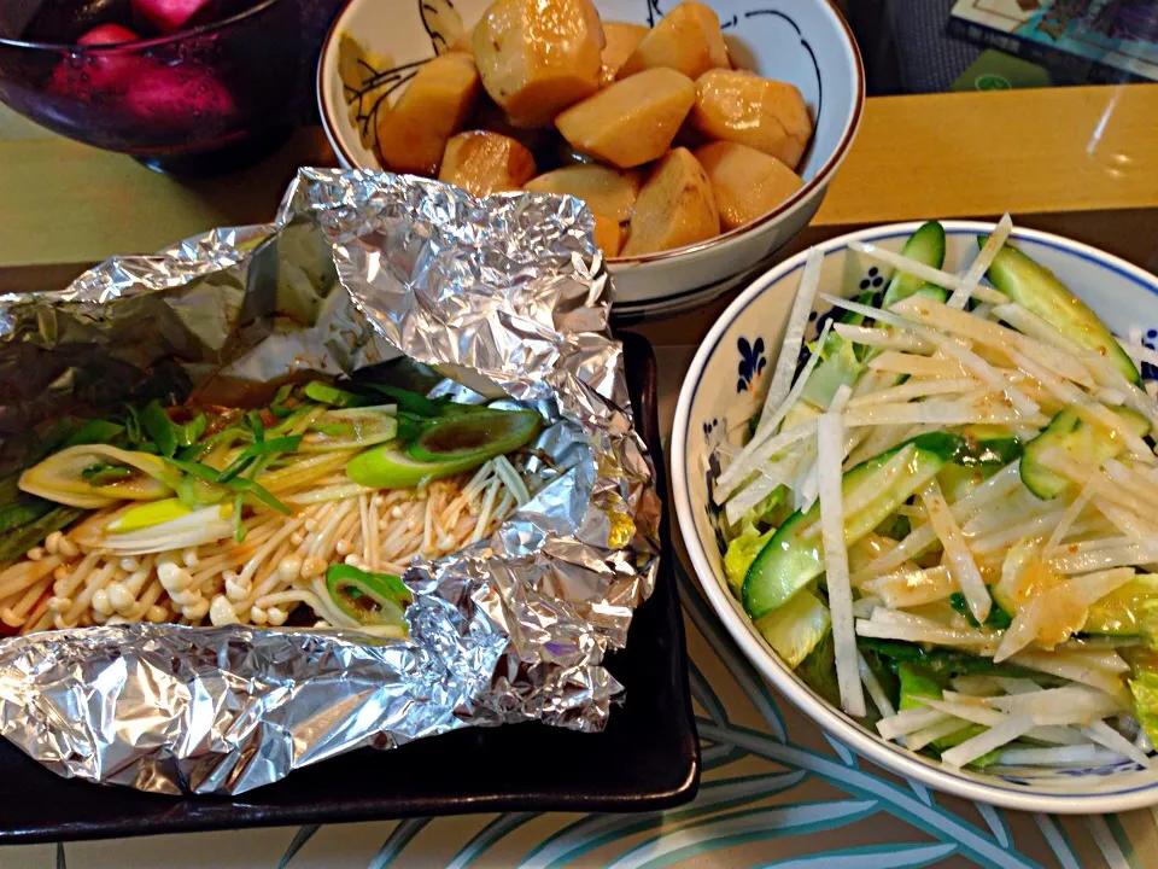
wondering how long the boiled potato chunk located at 630,117 is Answer: 4.2 cm
What's your best estimate of how long the cucumber slice located at 805,529 is? Answer: 6.8 cm
Confirm or deny: the boiled potato chunk located at 630,117 is wider than 5.6 cm. (Y/N) Answer: N
From this vantage point, how far off is the cucumber slice located at 805,529? Answer: 29.8 cm
how long the shredded white radish located at 838,560 is? Answer: 7.7 cm
What depth would a depth sensor at the camera report for the shredded white radish located at 838,560? Answer: 29.0 cm
Find the true width of the shredded white radish located at 838,560. Answer: 0.6 cm
